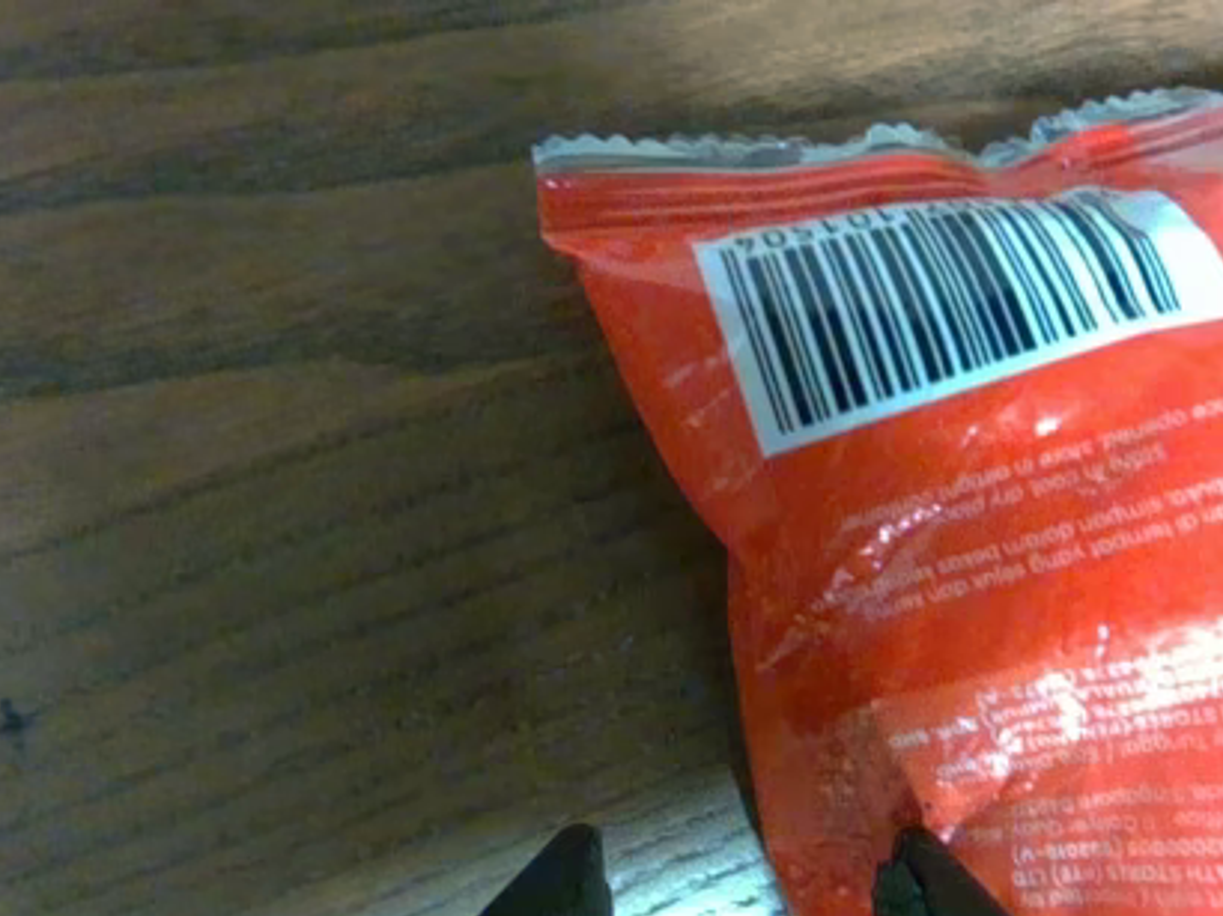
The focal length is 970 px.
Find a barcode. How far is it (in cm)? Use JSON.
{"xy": [896, 302], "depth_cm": 8.3}
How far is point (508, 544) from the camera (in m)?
0.104
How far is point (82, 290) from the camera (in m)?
0.094
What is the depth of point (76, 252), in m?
0.093
